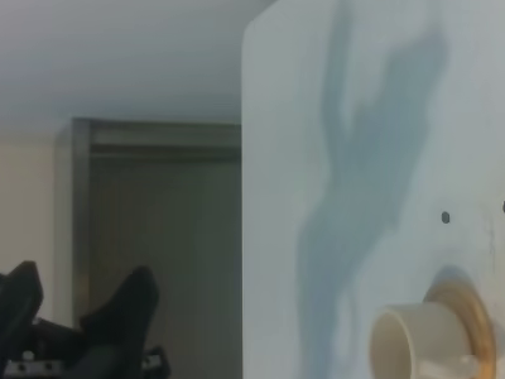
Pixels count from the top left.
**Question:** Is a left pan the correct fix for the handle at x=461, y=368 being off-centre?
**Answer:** No

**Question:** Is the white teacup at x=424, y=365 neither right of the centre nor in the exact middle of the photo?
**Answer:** No

